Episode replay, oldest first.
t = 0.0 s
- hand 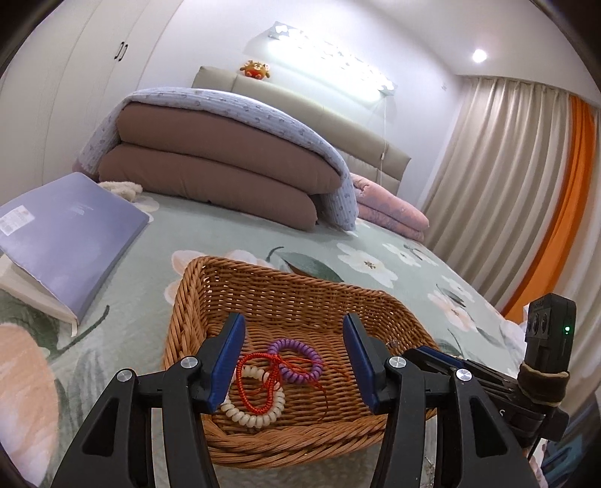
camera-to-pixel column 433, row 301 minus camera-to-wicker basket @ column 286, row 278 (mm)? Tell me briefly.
Around 314 mm deeper.
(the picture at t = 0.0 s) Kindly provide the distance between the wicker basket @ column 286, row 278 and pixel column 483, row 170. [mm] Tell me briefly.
Close to 2191 mm.
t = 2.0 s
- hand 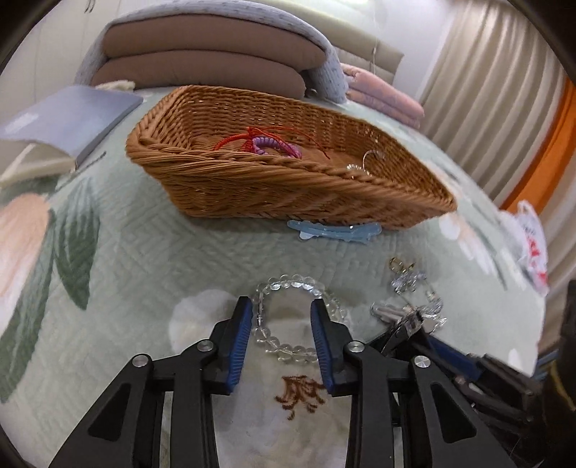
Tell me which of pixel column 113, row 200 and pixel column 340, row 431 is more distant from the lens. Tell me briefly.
That's pixel column 113, row 200.
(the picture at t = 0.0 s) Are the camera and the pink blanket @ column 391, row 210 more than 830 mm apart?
yes
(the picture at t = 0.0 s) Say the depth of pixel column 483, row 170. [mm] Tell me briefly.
Pixel column 483, row 170 sits about 1438 mm away.
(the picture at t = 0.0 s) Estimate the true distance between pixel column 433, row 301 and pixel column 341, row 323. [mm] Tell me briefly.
About 435 mm, straight-line.
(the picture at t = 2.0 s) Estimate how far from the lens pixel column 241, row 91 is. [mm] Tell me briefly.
The camera is 207 mm from pixel column 241, row 91.
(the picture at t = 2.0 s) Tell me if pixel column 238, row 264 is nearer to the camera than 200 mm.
yes
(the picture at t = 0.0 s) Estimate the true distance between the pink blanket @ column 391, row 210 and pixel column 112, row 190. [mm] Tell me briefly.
About 1365 mm, straight-line.
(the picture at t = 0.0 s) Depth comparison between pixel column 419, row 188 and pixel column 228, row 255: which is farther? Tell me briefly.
Pixel column 419, row 188 is the farther one.
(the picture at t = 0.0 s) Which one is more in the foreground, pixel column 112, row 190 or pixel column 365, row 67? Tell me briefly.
Pixel column 112, row 190 sits closer.
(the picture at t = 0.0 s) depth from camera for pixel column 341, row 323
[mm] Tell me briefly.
Maybe 289 mm.
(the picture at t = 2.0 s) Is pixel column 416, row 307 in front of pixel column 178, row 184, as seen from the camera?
no
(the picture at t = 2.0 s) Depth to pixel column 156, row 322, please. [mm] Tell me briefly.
100 mm or so.
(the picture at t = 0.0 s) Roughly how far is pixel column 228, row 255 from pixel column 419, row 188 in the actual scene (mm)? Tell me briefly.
Somewhere around 2387 mm.
